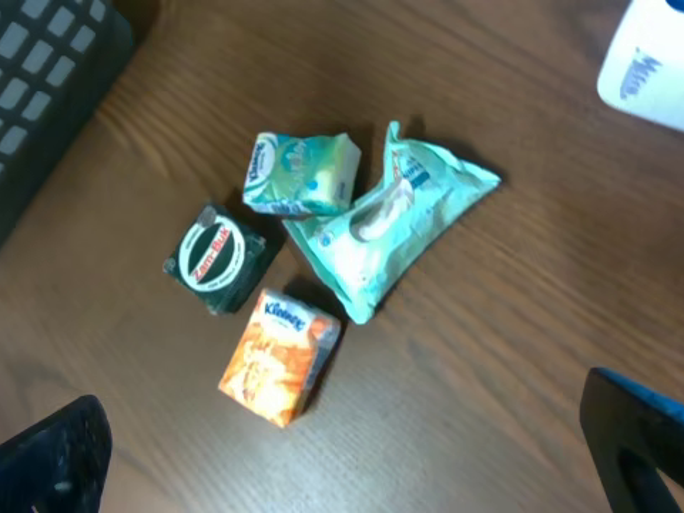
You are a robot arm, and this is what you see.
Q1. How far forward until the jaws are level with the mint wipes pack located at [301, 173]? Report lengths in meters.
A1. ~0.230 meters

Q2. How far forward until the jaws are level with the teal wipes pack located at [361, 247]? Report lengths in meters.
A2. ~0.183 meters

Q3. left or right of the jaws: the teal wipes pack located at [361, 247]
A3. right

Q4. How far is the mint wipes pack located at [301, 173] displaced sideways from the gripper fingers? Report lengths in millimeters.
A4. 21 millimeters to the left

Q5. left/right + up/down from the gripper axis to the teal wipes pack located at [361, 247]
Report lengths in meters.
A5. 0.017 meters to the right, 0.040 meters down

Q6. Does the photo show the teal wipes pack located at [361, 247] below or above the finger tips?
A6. above

